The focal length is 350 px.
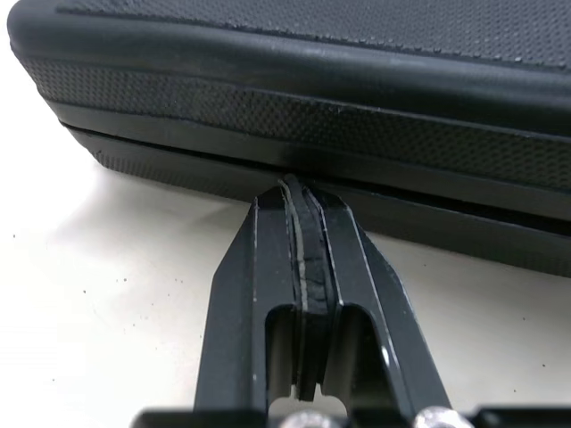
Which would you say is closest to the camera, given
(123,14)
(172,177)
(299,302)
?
(299,302)

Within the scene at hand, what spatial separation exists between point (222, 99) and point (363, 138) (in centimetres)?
3.2

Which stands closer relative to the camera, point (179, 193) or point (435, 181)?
point (435, 181)

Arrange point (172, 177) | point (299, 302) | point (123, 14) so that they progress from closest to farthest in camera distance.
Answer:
point (299, 302)
point (123, 14)
point (172, 177)

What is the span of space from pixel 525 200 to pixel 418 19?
0.046 m

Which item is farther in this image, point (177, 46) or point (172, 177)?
point (172, 177)

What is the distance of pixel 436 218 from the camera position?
0.296 feet

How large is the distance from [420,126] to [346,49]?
0.070 feet

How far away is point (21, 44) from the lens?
0.087m

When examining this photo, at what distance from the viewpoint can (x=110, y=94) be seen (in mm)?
89

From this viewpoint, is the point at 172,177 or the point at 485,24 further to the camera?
the point at 172,177

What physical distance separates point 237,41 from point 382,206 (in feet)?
0.173

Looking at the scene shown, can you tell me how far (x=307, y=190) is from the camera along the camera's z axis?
0.079m

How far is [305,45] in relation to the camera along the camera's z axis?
7.0 centimetres

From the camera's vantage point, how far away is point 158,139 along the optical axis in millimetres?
97

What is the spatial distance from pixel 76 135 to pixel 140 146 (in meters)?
0.028

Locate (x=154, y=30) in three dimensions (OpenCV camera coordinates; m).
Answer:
(-0.028, -0.039, 0.075)

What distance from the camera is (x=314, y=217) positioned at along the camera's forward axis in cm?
7.0

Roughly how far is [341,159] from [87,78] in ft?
0.216

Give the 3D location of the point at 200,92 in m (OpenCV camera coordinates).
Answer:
(-0.019, -0.027, 0.078)

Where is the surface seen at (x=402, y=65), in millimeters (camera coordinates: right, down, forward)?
(23, -28, 67)

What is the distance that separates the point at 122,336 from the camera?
0.108 m

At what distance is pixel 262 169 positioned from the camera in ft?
0.310
